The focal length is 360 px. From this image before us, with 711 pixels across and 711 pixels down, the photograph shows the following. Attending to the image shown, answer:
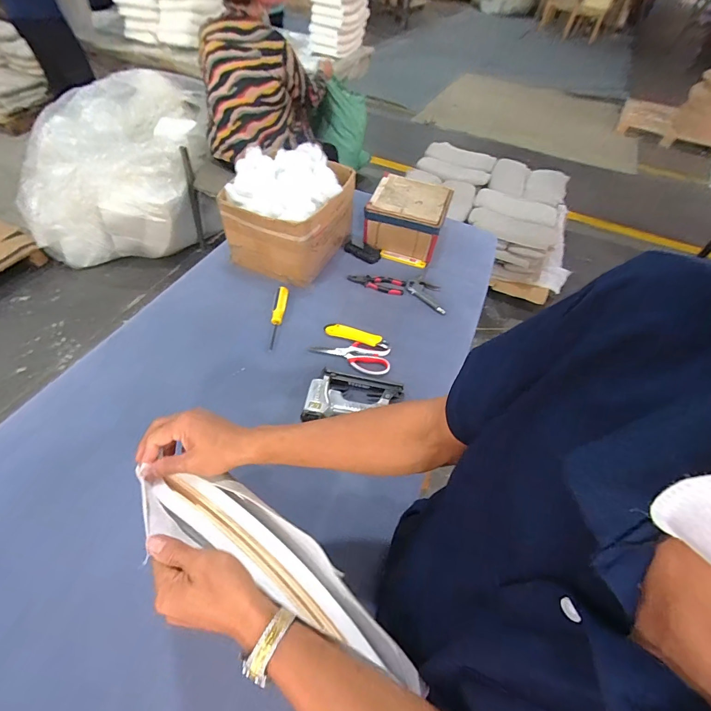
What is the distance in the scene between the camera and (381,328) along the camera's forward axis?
2.954ft

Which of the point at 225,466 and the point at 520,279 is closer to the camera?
the point at 225,466

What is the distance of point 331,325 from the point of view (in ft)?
2.92

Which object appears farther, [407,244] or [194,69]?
[194,69]

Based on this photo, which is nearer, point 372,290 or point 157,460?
point 157,460

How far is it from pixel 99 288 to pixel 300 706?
2.22 meters

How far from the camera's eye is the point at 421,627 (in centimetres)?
36.4

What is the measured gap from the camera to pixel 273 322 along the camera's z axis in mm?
886

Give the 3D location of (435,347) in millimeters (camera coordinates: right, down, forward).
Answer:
(195, -20, 887)

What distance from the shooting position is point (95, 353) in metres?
0.82

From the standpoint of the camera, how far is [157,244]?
1975 mm

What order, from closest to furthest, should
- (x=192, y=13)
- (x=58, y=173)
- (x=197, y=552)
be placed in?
(x=197, y=552) → (x=58, y=173) → (x=192, y=13)

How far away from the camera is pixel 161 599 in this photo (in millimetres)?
332

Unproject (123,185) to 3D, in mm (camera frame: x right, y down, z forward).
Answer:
(-1118, -818, 1749)

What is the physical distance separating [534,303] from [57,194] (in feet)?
8.20

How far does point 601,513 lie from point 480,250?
1.12m

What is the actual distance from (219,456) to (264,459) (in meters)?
0.05

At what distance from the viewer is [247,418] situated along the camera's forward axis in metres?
0.76

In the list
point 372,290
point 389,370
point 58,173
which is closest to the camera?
point 389,370

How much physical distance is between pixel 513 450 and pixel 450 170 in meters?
2.42

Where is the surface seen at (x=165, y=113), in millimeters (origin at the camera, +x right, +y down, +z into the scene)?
(-1113, -1419, 2131)

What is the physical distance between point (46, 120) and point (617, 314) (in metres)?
2.71

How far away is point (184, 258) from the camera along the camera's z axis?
85.55 inches
